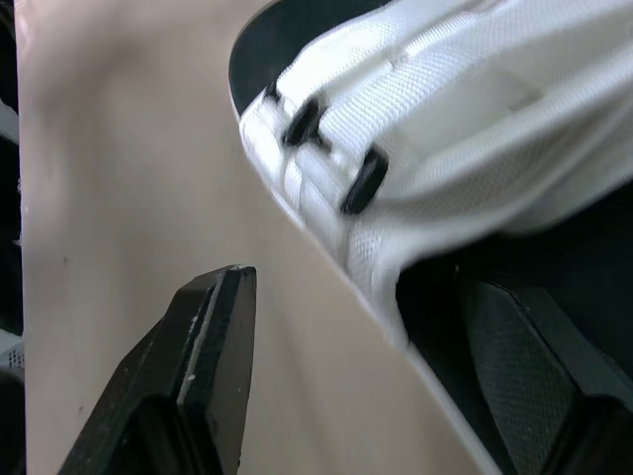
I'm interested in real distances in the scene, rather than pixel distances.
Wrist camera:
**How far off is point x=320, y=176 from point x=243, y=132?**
4.5 centimeters.

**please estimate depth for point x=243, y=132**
11.3 centimeters.

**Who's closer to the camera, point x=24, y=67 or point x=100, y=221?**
Point x=100, y=221.

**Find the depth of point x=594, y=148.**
7.1 centimeters.

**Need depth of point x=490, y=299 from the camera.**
7.7 centimeters.

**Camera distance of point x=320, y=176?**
7.8 centimeters.

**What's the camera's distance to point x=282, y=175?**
9.2 centimeters.

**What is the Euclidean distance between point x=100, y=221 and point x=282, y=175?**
11.8 centimeters.

